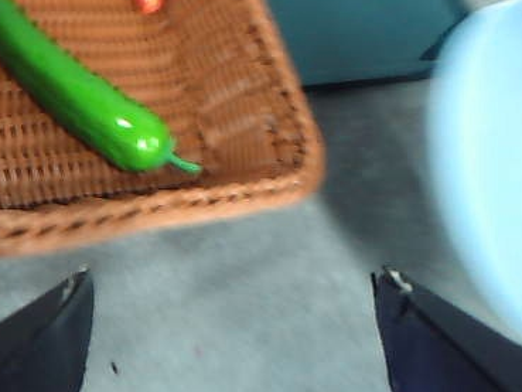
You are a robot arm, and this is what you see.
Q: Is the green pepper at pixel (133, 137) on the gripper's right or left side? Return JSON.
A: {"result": "left"}
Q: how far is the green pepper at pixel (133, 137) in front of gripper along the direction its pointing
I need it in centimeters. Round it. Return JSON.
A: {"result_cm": 17}
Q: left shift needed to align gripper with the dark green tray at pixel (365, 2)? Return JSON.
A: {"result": false}
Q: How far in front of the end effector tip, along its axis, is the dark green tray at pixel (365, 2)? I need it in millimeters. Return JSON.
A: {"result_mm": 395}
